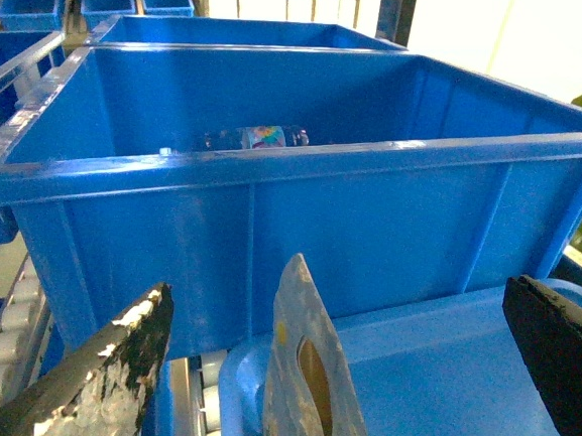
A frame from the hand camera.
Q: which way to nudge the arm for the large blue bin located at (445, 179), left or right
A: Right.
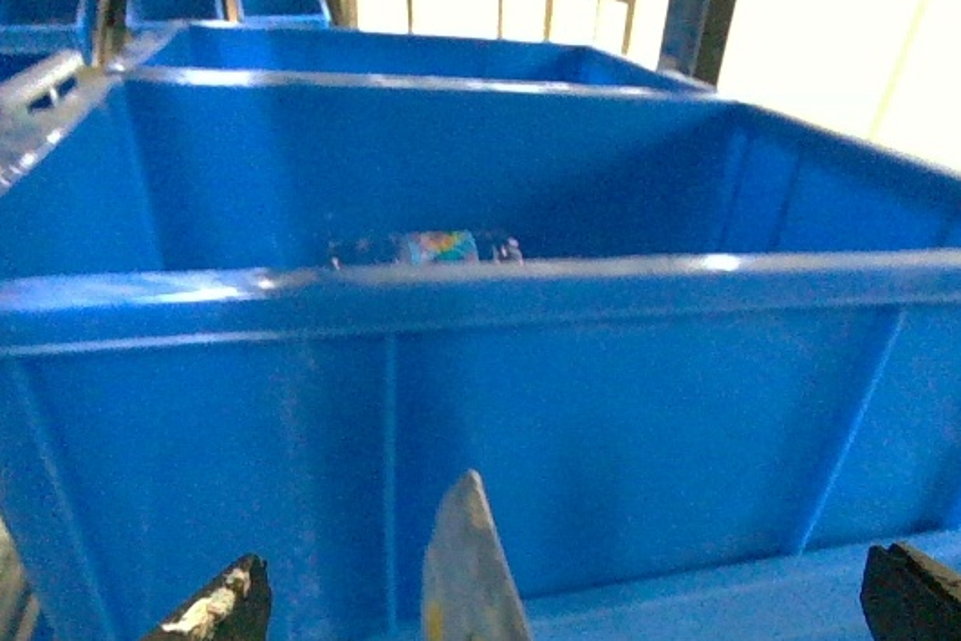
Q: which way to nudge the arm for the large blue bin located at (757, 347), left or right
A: Right.
